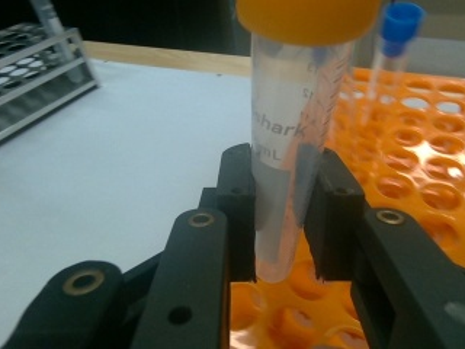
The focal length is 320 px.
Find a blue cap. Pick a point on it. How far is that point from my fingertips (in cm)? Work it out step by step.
Where the fingertips would meet: pixel (278, 192), depth: about 11.2 cm
Blue cap: pixel (391, 31), depth: about 13.8 cm
Ahead = object depth - fingertip depth = 13.8 - 11.2 = 2.6 cm
Right of the fingertips: about 5.2 cm
Down from the fingertips: about -6.9 cm
Distance = sqrt(ahead^2 + right^2 + down^2) = sqrt(2.6^2 + 5.2^2 + (-6.9)^2) = 9.0 cm
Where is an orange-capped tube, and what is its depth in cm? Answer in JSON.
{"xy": [295, 22], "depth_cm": 4.8}
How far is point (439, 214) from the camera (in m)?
0.15
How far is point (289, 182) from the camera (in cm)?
7.6
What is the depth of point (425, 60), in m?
1.53
